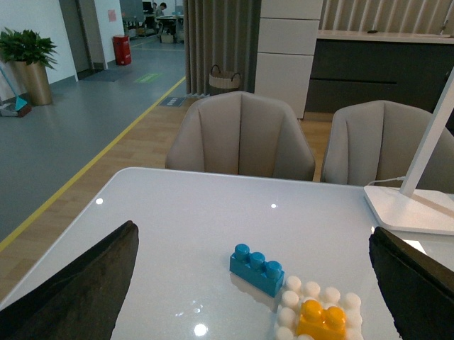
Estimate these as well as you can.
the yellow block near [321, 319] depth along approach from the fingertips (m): 0.159
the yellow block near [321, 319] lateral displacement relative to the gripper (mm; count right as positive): +124
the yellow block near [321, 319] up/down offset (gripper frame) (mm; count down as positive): +302
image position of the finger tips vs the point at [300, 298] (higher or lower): higher
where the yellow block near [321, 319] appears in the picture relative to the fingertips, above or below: below
